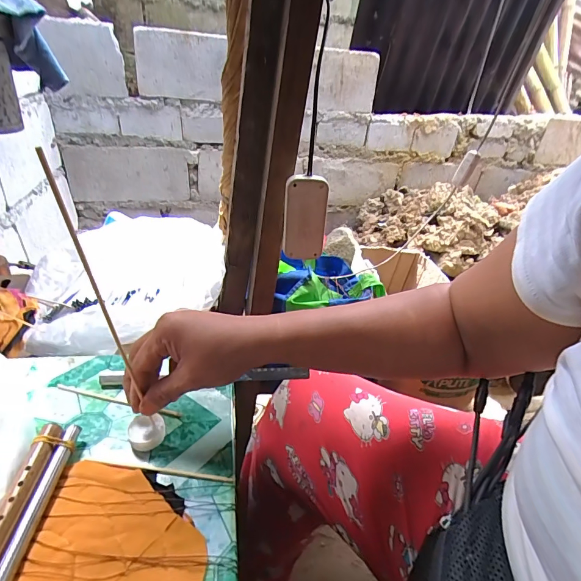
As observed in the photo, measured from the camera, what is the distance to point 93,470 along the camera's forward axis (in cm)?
29.8

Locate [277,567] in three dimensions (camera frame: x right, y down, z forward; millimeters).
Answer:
(-20, 419, 568)

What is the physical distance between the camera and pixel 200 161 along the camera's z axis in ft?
4.506

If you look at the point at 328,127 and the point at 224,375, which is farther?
the point at 328,127

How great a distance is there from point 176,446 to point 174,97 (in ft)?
4.352

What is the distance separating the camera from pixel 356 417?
1.397 ft

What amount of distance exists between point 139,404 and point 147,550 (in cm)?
10.1

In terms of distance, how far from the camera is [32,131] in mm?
1073

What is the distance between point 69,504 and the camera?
27.5cm

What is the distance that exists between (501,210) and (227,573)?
1.522 m

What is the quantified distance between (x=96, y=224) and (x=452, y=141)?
1.446m

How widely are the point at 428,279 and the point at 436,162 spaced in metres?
0.883

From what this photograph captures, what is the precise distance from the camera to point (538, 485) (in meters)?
0.216

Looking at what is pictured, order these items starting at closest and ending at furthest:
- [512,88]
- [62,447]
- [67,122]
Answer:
[62,447], [67,122], [512,88]

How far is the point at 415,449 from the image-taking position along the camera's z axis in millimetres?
399

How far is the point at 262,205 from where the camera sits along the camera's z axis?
1.851 ft

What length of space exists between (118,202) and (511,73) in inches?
67.89

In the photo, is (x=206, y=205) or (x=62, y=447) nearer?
(x=62, y=447)

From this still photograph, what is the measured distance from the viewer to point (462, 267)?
52.80 inches

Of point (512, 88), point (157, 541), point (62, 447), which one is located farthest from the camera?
point (512, 88)

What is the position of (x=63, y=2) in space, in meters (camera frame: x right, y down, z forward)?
(-0.833, -1.057, 1.375)

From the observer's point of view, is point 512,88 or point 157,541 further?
point 512,88

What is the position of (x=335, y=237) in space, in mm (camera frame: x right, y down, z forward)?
(160, -188, 1319)
